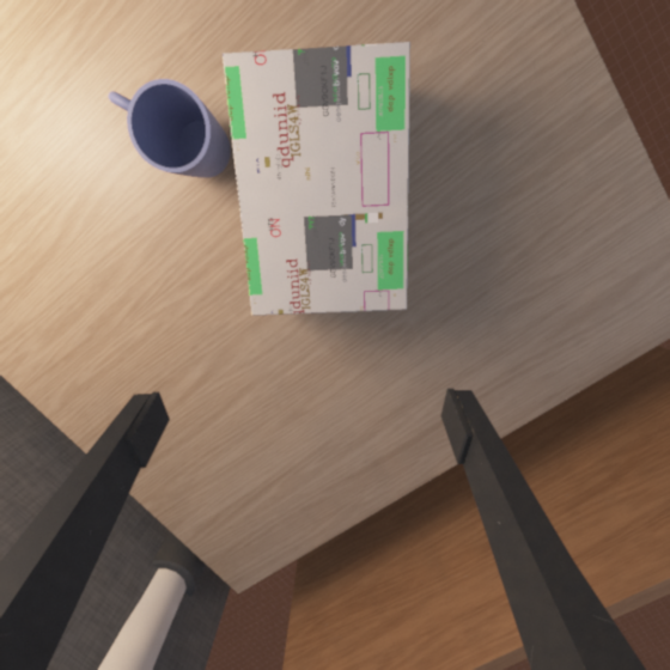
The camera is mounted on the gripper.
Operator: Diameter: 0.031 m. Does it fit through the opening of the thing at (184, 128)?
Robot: yes
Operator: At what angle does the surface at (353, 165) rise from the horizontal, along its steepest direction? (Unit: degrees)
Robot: approximately 0°
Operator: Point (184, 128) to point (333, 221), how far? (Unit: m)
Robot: approximately 0.207 m
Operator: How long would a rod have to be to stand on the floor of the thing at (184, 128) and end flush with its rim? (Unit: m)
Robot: approximately 0.077 m
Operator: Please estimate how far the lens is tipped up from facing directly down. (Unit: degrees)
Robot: approximately 16°
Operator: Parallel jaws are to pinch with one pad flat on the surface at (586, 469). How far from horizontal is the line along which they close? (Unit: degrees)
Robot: approximately 0°
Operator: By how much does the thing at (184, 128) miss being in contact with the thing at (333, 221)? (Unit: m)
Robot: approximately 0.021 m
